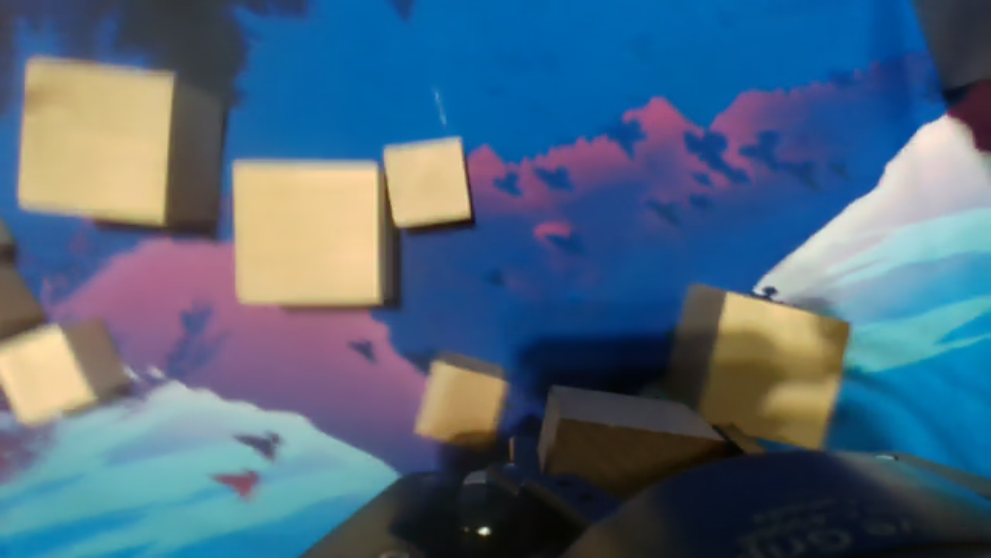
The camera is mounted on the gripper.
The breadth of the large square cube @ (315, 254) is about 5.5 centimetres.
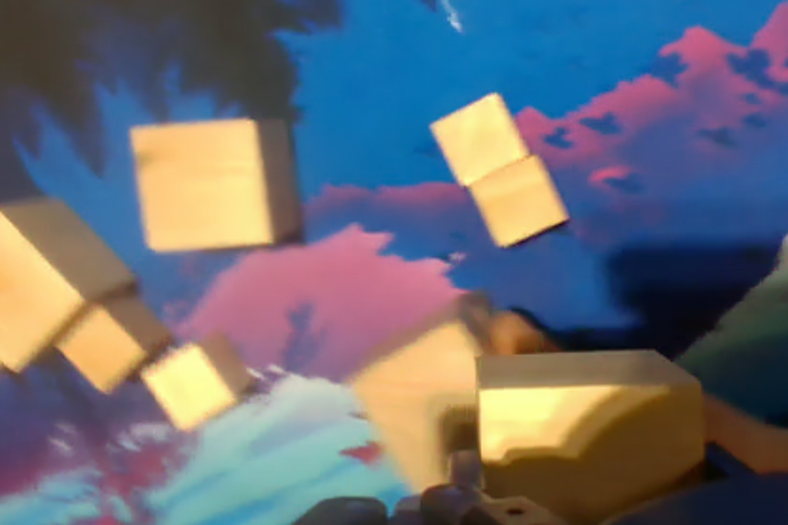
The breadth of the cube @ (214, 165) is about 6.5 centimetres.
